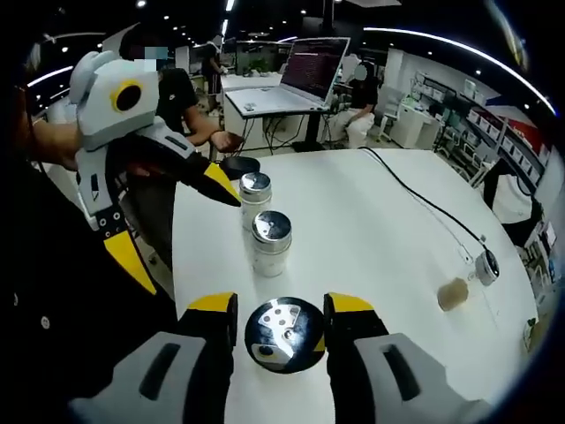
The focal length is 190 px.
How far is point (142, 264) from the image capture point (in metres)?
0.09

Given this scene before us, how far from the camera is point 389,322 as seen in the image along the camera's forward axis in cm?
19.6

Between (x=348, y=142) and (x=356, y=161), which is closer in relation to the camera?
(x=356, y=161)

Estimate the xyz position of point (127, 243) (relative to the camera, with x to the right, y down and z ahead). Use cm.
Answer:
(-10.2, 2.1, 9.2)

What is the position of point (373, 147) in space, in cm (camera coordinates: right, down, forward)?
(134.6, -91.7, 231.6)

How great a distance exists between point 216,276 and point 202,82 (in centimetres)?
423.1

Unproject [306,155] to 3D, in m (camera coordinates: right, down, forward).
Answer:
(0.073, -0.156, 0.491)

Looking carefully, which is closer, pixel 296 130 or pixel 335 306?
pixel 335 306

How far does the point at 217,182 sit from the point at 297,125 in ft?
6.54

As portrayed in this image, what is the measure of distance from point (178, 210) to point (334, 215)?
0.965 feet

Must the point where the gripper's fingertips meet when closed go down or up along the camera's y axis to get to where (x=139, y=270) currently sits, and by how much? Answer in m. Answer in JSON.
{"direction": "up", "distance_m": 0.018}

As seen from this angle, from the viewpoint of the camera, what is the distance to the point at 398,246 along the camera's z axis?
0.961 ft

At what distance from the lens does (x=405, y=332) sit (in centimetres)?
18.1

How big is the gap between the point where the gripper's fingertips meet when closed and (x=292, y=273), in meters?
0.13

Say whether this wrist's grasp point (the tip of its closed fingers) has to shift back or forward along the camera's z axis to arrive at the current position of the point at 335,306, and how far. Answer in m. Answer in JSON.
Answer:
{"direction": "back", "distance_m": 0.031}

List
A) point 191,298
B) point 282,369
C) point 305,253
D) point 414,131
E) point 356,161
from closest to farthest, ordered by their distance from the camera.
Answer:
point 282,369 → point 191,298 → point 305,253 → point 356,161 → point 414,131

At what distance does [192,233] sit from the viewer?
285 millimetres

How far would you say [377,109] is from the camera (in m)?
1.82

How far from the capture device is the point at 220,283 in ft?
0.76

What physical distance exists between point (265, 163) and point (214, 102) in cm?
346.9

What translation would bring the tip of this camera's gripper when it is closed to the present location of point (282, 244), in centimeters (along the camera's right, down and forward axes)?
(-0.9, -2.2, 6.3)

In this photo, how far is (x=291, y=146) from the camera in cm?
197.2

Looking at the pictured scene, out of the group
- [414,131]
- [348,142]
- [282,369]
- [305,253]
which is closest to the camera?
[282,369]

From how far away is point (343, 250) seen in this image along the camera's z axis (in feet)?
0.93

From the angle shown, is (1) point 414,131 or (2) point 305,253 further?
(1) point 414,131

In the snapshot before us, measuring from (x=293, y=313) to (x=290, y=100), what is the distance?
569 mm

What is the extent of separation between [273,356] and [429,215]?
0.48 metres
